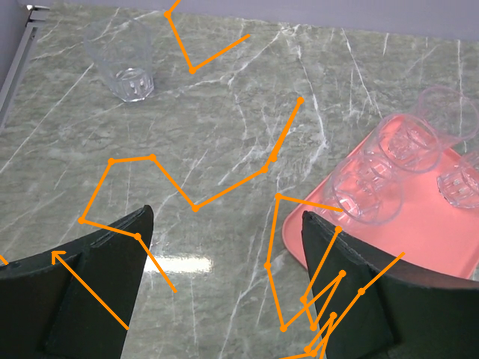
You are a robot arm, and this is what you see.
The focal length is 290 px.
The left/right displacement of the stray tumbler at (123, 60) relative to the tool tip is 187 mm left.
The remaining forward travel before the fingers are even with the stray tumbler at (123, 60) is 372 mm.
